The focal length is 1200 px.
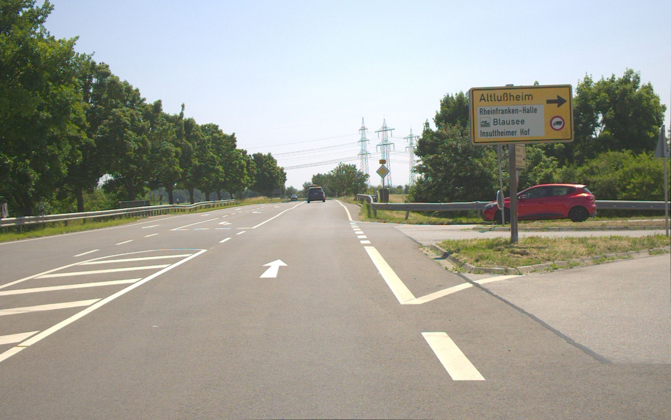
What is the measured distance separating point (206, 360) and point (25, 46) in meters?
37.1

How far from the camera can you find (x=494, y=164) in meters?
72.6

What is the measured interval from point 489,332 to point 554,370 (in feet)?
8.34

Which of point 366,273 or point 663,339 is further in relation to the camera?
point 366,273

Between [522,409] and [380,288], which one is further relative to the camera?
[380,288]

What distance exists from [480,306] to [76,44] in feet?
112

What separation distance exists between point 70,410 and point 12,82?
126 ft

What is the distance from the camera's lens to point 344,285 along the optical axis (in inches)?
722

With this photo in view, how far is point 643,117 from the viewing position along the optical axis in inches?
2984

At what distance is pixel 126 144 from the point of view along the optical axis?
70.1 metres

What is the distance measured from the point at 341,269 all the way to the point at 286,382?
12.4m

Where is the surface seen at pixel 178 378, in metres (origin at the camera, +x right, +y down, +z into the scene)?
(-1.24, 1.38, 9.62)

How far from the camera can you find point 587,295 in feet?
55.1

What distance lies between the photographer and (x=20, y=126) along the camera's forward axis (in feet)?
153

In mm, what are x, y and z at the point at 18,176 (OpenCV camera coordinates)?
(-12604, -1144, 48004)

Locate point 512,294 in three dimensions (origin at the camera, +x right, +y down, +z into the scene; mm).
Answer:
(2550, 1250, 17080)

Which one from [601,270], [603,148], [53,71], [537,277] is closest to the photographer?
[537,277]

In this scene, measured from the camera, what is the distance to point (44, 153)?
48.0 meters

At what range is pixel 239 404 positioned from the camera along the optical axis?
8452 millimetres

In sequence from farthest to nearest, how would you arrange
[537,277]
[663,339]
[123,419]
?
[537,277], [663,339], [123,419]

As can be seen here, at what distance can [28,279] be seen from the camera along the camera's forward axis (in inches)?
764

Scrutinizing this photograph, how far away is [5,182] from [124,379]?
3936 centimetres

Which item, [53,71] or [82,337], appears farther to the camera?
[53,71]
